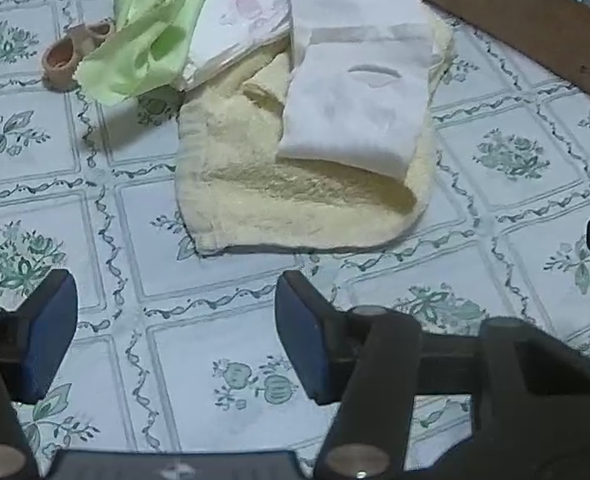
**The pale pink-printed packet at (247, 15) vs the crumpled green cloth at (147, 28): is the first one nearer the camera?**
no

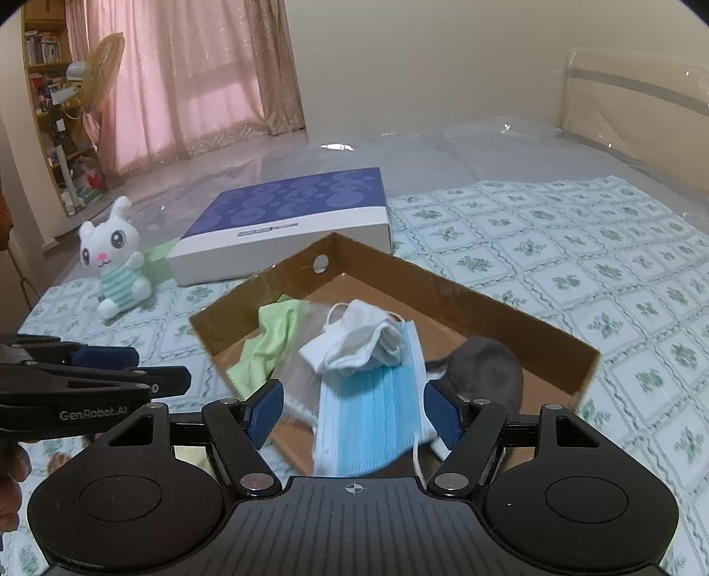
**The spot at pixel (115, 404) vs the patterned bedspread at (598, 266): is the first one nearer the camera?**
yes

